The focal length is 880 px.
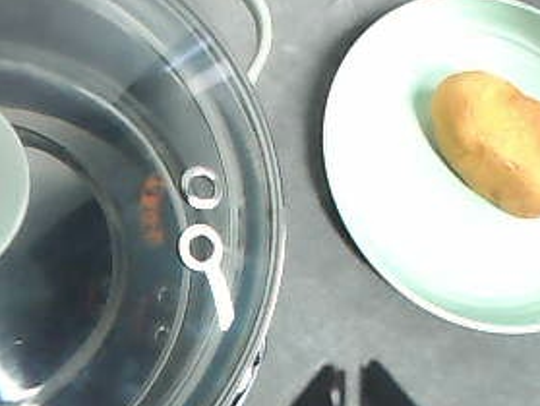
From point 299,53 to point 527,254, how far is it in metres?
0.178

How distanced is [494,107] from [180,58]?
20.1 cm

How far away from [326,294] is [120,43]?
180 millimetres

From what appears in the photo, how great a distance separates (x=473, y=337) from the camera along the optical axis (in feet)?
1.587

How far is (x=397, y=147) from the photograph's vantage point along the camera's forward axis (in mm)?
506

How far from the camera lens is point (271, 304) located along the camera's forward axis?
0.328m

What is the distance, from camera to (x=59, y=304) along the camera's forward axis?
415mm

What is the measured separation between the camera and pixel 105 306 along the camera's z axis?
0.416 metres

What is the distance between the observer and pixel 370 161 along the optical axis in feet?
1.635

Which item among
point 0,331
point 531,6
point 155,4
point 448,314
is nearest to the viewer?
point 155,4

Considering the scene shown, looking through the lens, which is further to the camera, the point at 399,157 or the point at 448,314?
the point at 399,157

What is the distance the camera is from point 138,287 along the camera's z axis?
0.417 metres

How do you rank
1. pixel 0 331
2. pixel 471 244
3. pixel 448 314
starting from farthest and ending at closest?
pixel 471 244
pixel 448 314
pixel 0 331

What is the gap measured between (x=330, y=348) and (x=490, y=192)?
12.8 cm

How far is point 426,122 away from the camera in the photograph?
0.515m

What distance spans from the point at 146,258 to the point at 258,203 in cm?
10.4

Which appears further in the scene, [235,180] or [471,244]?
[471,244]

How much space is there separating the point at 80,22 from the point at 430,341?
248 millimetres

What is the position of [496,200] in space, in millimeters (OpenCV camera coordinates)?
(130, -1, 495)

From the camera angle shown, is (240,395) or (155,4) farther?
(155,4)

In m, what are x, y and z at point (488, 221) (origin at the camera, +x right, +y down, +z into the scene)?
(0.127, 0.011, 0.502)

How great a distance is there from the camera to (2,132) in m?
0.290

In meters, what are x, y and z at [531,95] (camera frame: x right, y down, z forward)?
(0.162, -0.067, 0.532)
